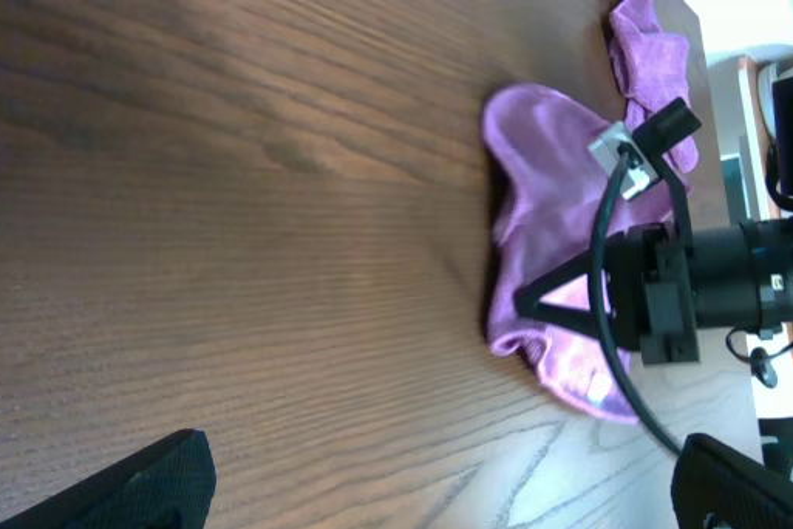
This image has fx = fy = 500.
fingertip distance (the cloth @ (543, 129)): 34.3 centimeters
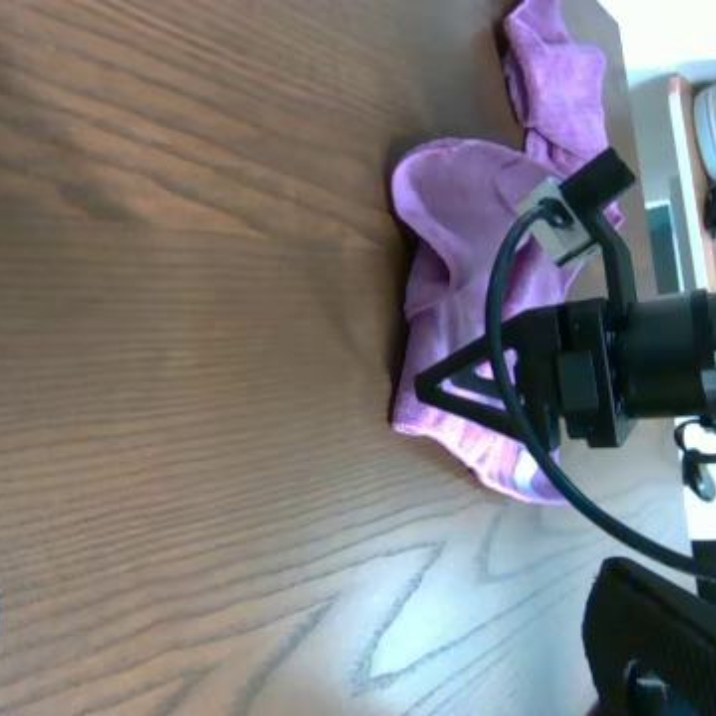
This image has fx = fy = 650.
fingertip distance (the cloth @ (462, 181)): 35.0 centimeters
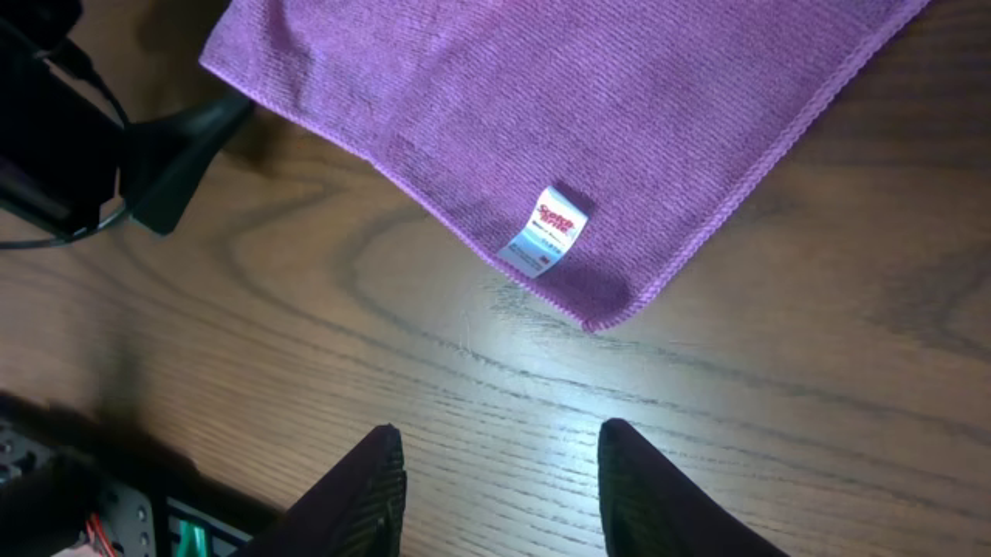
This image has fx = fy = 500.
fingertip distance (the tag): 12.1 centimeters
